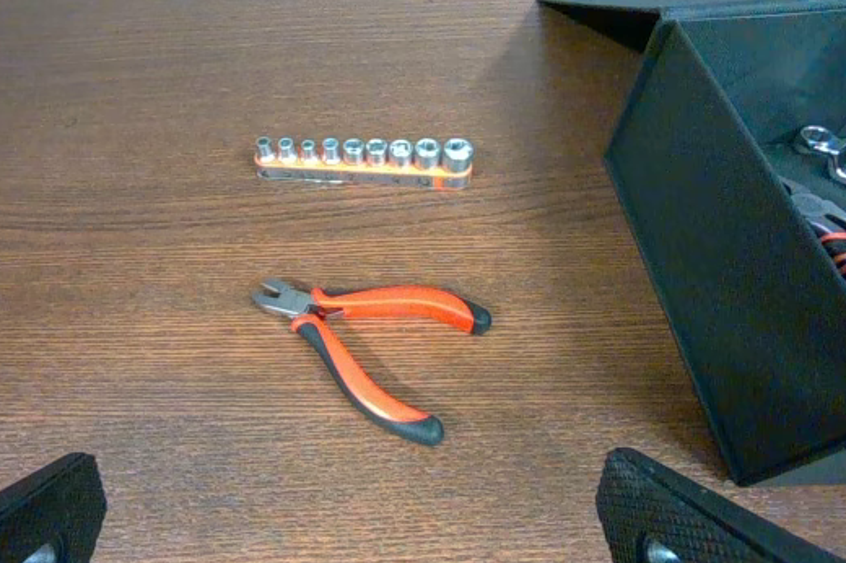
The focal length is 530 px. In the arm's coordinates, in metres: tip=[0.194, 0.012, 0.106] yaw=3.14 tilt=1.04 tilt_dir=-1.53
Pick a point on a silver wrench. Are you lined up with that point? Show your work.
Silver wrench: pixel (817, 142)
Where the gripper would land if lowered vertically: (372, 561)
Error right in the image ~ 0.236 m
Error up in the image ~ 0.193 m
Image right, in the arm's axes = (cos(yaw), sin(yaw)) = (cos(3.14), sin(3.14)) = (-1.000, 0.002)
Image up, in the arm's axes = (-sin(yaw), cos(yaw)) = (-0.002, -1.000)
Move = error right * image right + error up * image up = 0.236 * (-1.000, 0.002) + 0.193 * (-0.002, -1.000) = (-0.236, -0.193) m
Target = tip + move = (0.194, 0.012) + (-0.236, -0.193) = (-0.042, -0.181) m
Distance to move = sqrt((-0.236)**2 + (-0.193)**2) = 0.305 m
Lined up (within 0.02 m)? 0.305 >= 0.02, so no
